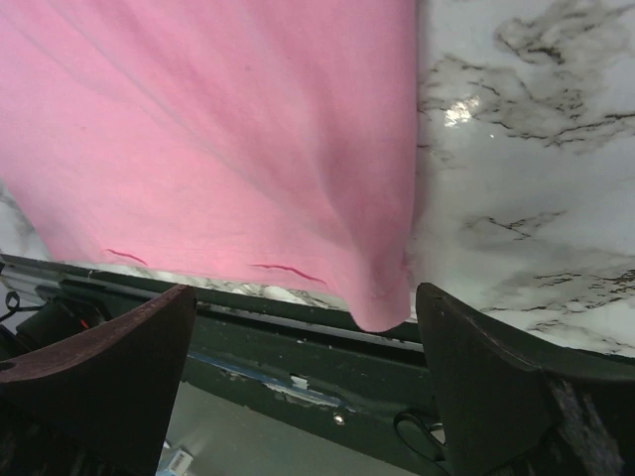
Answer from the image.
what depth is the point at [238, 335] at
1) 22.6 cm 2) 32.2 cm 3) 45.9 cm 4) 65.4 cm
2) 32.2 cm
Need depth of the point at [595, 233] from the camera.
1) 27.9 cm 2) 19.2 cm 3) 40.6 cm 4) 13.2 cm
4) 13.2 cm
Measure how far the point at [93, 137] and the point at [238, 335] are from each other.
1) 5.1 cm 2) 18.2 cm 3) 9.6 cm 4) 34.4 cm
2) 18.2 cm
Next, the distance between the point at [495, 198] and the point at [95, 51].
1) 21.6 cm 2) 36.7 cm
1) 21.6 cm
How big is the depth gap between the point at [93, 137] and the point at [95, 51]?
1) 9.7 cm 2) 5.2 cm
2) 5.2 cm
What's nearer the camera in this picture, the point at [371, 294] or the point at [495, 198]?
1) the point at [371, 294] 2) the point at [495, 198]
2) the point at [495, 198]
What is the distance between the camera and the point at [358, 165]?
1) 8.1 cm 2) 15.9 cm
2) 15.9 cm
